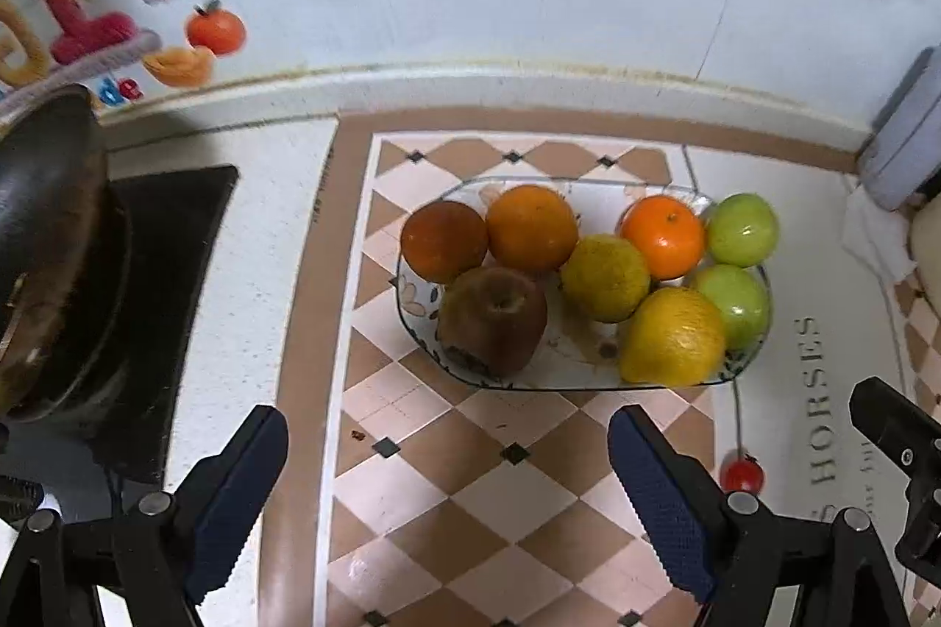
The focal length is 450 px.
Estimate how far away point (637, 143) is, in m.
0.376
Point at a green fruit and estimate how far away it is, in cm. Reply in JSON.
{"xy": [742, 227], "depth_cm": 25.9}
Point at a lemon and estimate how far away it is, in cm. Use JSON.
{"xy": [603, 277], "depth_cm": 25.8}
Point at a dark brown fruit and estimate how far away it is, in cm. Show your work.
Position in the image: (493, 316)
Edge pixels: (473, 370), (509, 269)
Size in pixels = √((509 − 473)² + (370 − 269)²) = 107 px
Actual size ≈ 6.1 cm
Depth = focal length × actual size / size in pixels = 450 × 6.1 / 107 = 25.7 cm
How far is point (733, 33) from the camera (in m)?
0.293
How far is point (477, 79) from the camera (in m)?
0.370
